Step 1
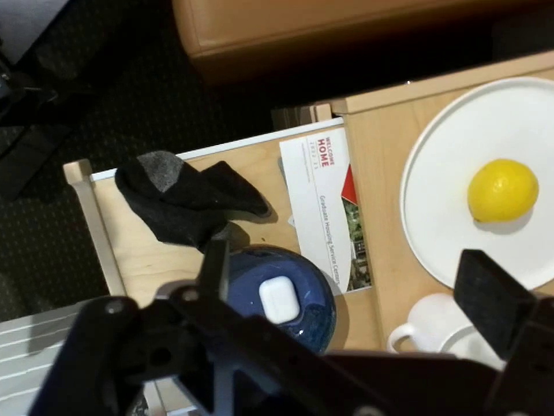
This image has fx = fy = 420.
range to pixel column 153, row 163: 49.9 cm
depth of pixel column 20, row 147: 112.6 cm
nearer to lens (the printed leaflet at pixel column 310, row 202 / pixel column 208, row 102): The printed leaflet at pixel column 310, row 202
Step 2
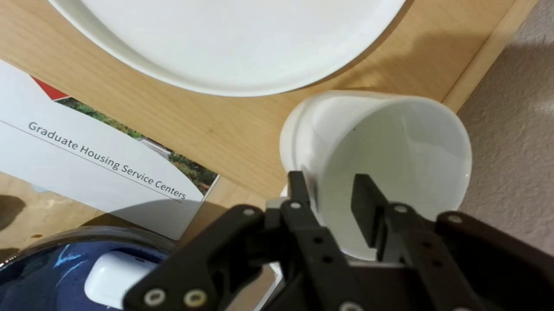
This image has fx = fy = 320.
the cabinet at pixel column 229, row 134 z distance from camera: 24.1 cm
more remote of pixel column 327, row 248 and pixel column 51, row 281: Pixel column 51, row 281
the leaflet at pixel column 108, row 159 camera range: 25.5 cm
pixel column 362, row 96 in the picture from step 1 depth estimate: 48.3 cm
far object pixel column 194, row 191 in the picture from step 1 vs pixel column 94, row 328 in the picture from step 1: Pixel column 194, row 191 in the picture from step 1
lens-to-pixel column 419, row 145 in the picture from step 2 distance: 20.4 cm
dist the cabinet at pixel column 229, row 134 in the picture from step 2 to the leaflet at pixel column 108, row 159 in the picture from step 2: 10.2 cm
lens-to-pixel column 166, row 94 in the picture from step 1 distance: 116.9 cm
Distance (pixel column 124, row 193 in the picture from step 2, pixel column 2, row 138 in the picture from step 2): 9.2 cm
